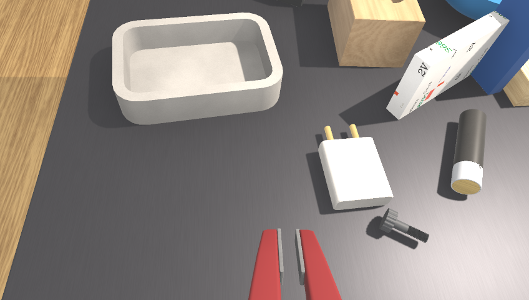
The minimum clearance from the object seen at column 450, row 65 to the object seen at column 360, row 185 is 3.8 cm.
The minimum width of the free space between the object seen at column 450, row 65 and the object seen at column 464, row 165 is 2.5 cm.
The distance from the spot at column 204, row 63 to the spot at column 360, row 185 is 15.8 cm.
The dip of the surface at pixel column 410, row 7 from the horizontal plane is 0°.
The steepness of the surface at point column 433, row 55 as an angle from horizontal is 0°.
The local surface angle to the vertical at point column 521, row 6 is 0°.
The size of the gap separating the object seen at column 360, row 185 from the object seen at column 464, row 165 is 4.5 cm.
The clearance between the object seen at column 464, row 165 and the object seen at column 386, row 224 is 4.4 cm.
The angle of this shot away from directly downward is 34°.
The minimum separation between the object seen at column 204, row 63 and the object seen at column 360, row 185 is 4.3 cm.
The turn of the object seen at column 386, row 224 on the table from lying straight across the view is 27°.
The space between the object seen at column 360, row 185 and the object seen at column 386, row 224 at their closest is 0.6 cm.
